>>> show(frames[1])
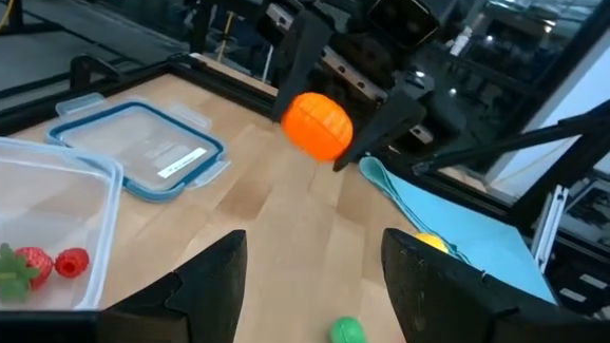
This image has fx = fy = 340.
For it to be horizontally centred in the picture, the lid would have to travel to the right.
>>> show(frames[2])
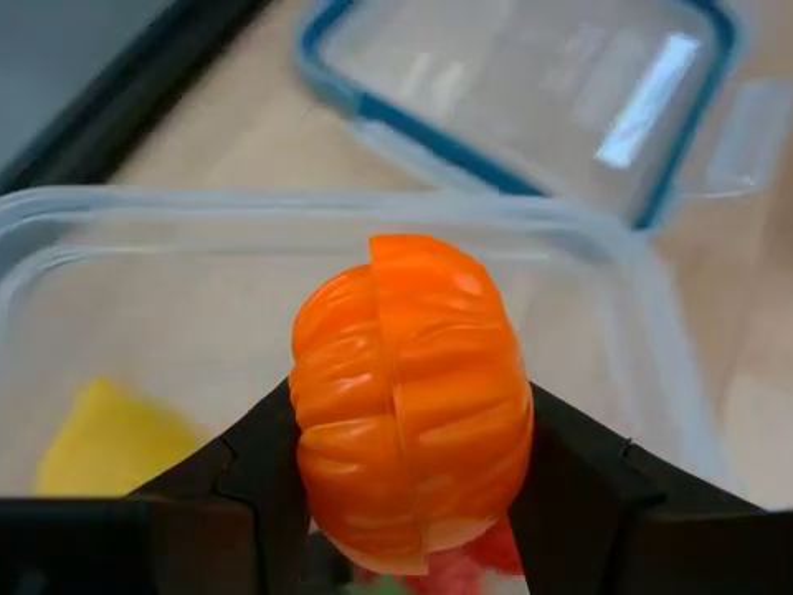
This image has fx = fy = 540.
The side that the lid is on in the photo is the right.
